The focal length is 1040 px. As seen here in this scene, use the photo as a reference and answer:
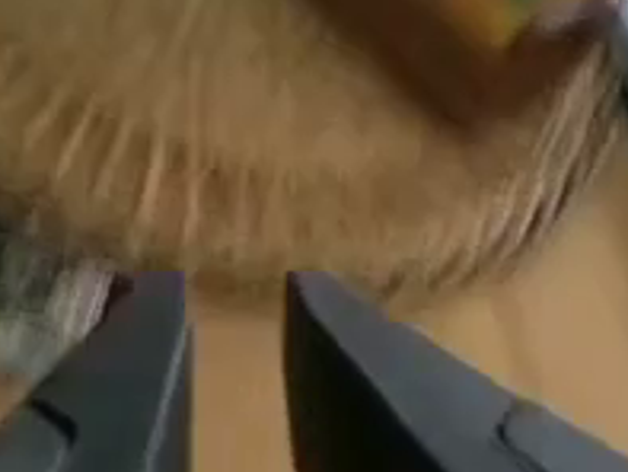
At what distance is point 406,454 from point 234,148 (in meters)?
0.34

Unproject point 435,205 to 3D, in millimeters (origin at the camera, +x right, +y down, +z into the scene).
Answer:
(46, -13, 421)

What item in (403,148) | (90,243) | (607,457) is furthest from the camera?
(403,148)

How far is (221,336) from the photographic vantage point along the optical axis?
355mm

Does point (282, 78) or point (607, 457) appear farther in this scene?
point (282, 78)

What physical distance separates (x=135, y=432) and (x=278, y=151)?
0.34m

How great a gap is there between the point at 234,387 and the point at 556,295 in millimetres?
143

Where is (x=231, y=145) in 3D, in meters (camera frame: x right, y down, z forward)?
(-0.033, -0.036, 0.405)

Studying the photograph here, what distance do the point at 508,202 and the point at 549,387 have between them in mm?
80

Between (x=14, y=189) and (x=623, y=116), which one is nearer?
(x=14, y=189)

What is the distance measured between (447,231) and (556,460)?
1.133 feet

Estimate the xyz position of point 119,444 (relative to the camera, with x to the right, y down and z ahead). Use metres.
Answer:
(-0.013, 0.014, 0.068)

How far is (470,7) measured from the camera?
1.429ft

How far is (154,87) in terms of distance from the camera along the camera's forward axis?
0.41m

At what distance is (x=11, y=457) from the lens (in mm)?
65

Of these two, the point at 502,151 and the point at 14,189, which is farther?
the point at 502,151

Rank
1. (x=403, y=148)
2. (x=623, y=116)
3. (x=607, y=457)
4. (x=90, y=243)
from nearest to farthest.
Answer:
(x=607, y=457) < (x=90, y=243) < (x=403, y=148) < (x=623, y=116)

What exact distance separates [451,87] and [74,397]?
0.38 meters

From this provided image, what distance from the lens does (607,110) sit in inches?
19.30

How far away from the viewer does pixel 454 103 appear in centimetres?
43.9

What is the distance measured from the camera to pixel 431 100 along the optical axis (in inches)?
17.50

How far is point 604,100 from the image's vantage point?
19.47 inches

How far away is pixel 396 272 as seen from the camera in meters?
0.39
